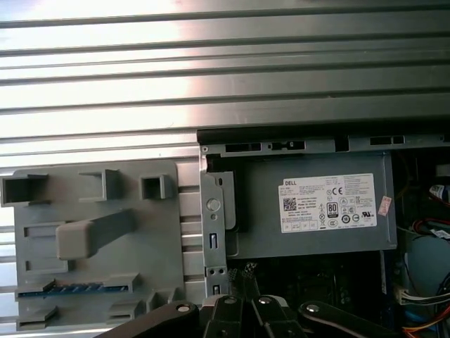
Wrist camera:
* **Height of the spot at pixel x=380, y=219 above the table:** 0.16 m
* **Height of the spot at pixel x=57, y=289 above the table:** 0.02 m
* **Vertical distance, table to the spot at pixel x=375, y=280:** 0.03 m
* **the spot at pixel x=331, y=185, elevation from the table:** 0.16 m
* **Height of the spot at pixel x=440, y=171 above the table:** 0.15 m
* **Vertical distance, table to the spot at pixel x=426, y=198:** 0.06 m
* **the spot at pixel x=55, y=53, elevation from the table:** 0.00 m
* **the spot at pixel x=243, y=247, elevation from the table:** 0.16 m
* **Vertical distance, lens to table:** 0.38 m
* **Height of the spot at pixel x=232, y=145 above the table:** 0.17 m
